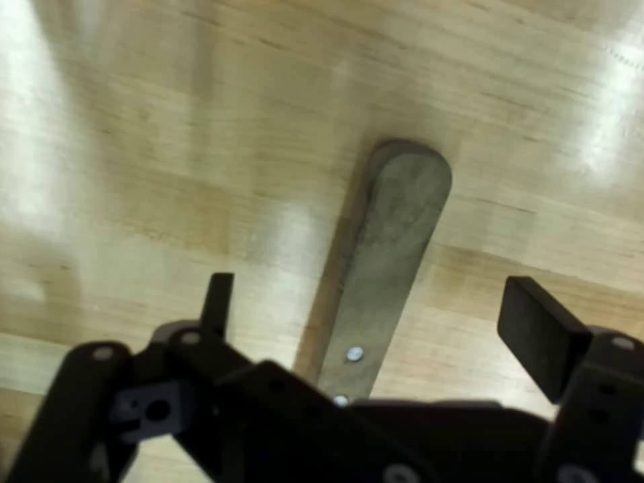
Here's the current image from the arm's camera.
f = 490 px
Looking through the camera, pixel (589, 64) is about 169 millimetres away.
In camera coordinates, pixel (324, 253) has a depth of 182 millimetres.
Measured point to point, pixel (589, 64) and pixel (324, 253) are 108 millimetres apart.
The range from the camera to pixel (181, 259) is 174 millimetres.
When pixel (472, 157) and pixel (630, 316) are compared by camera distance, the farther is pixel (630, 316).
